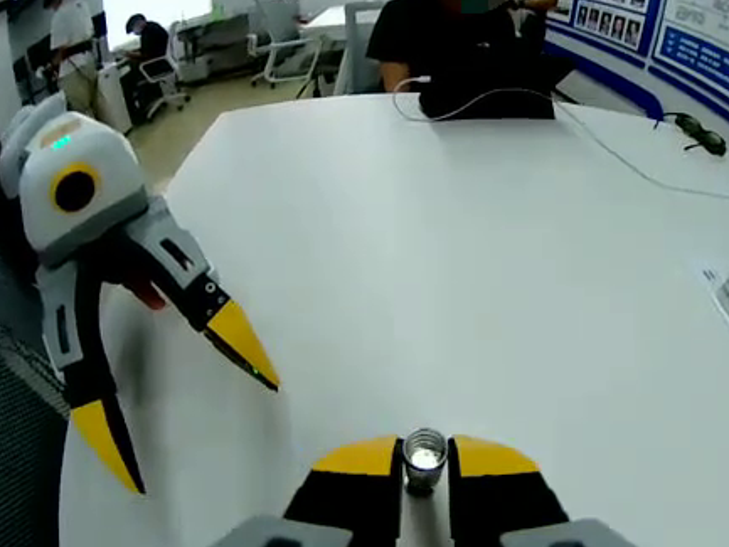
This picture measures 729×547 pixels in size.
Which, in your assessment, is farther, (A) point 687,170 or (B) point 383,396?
(A) point 687,170

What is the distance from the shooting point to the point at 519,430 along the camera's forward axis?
0.571 ft

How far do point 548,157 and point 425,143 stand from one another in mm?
162

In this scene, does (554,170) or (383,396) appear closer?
(383,396)

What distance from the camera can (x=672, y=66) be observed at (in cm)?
135.4

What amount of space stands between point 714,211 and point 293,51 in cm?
237.7

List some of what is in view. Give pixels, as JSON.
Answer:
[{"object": "spring", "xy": [421, 451]}]

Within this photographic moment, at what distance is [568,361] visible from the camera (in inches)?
7.91

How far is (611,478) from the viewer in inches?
5.55

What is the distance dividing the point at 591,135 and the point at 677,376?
1.437ft

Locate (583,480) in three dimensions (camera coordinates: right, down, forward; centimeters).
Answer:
(11.6, 11.8, 14.5)

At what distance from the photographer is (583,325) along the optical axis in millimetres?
218

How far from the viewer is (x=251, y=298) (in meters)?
0.257

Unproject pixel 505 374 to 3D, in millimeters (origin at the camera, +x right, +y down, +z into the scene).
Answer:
(85, 63, 200)

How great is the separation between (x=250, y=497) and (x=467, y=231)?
0.259m

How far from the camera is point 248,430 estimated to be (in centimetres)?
18.7

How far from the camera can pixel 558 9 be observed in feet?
7.963

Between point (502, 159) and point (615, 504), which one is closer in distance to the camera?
point (615, 504)
